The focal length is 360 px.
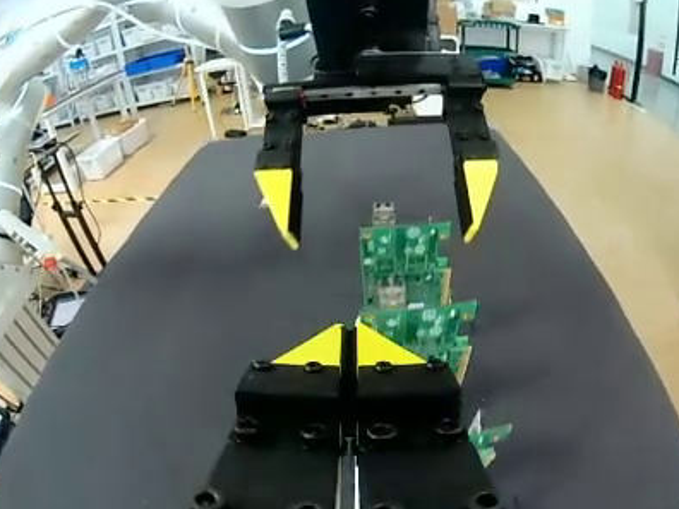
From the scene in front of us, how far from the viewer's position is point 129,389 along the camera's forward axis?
31.8 centimetres

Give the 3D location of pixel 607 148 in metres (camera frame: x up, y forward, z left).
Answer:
(0.720, 2.080, -2.002)

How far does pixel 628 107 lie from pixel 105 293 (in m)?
4.409

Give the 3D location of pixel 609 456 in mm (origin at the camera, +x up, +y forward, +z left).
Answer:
(-184, 206, -217)

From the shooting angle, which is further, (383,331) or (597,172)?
(597,172)

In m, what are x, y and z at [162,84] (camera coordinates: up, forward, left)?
(2.134, 3.998, 2.398)

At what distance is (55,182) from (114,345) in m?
3.250

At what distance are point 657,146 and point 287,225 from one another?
3.329 metres

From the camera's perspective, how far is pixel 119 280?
0.451 meters

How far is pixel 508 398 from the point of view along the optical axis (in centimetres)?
27.8

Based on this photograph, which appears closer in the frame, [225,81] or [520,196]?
[520,196]

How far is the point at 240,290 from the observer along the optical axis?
42.5cm

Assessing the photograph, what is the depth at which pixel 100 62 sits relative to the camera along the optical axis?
12.591 ft

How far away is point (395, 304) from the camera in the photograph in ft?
0.641

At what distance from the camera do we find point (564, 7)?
3.039 metres

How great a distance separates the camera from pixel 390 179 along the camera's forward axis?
1.927 ft

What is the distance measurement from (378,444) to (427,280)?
0.711 ft

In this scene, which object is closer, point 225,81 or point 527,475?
point 527,475

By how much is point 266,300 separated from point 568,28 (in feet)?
16.242

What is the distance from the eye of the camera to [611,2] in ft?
8.722

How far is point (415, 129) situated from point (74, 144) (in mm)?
4224

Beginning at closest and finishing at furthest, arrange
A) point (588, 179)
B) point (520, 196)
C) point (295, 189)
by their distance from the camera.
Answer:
point (295, 189) < point (520, 196) < point (588, 179)

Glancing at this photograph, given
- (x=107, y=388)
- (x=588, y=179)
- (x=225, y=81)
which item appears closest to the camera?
(x=107, y=388)
